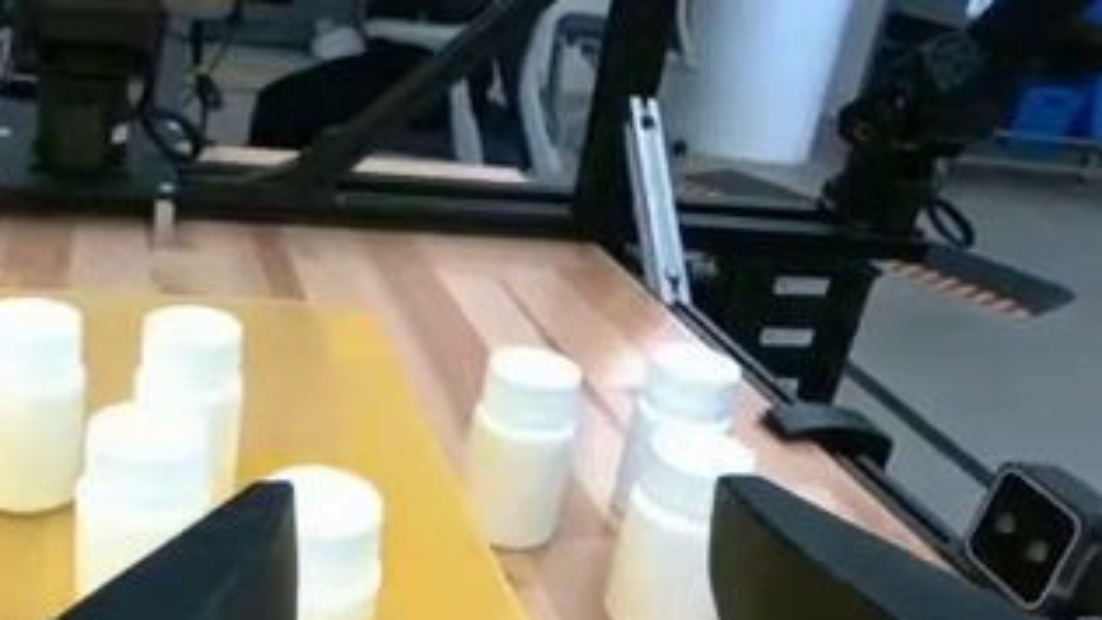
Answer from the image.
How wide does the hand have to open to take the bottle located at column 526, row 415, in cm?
3.9
